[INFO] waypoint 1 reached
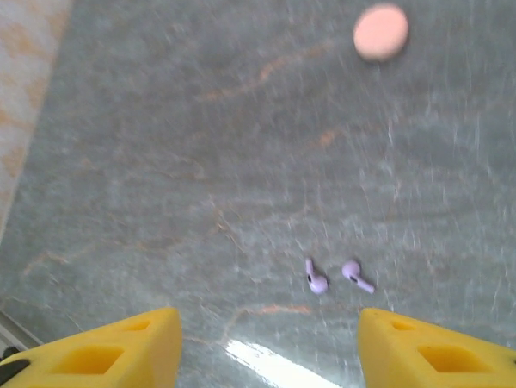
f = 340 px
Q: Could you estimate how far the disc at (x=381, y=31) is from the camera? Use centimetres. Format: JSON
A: {"result_cm": 30.7}
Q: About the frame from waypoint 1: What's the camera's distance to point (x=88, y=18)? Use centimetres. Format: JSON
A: {"result_cm": 58.4}
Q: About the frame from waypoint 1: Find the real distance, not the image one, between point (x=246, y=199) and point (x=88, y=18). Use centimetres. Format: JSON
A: {"result_cm": 46.6}
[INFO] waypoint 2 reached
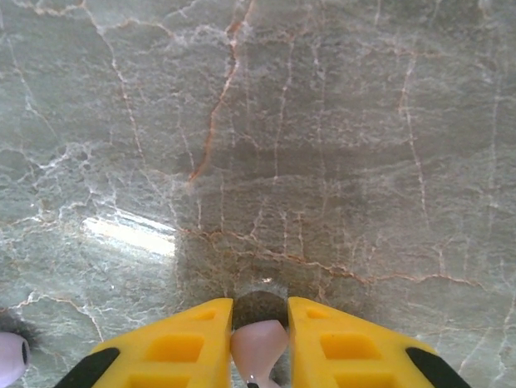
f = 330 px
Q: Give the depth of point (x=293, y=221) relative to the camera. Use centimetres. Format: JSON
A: {"result_cm": 8.3}
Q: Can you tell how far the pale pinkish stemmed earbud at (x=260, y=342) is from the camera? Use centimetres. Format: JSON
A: {"result_cm": 9.0}
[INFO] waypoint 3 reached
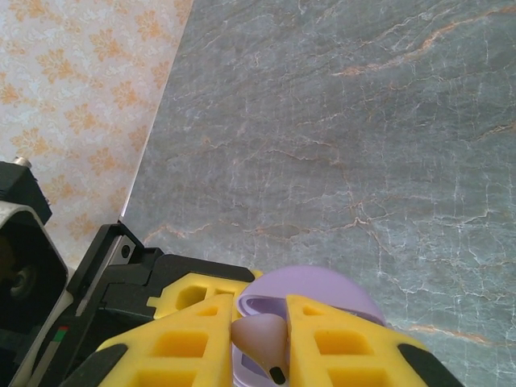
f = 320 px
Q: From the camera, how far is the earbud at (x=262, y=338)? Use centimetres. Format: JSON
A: {"result_cm": 8.1}
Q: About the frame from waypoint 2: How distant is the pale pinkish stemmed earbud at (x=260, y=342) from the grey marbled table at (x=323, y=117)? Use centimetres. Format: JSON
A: {"result_cm": 6.2}
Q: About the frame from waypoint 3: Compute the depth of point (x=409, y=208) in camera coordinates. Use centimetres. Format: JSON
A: {"result_cm": 28.1}
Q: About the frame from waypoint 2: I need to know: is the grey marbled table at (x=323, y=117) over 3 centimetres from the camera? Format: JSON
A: {"result": true}
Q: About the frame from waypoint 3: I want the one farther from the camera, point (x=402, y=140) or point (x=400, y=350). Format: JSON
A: {"result": "point (x=402, y=140)"}
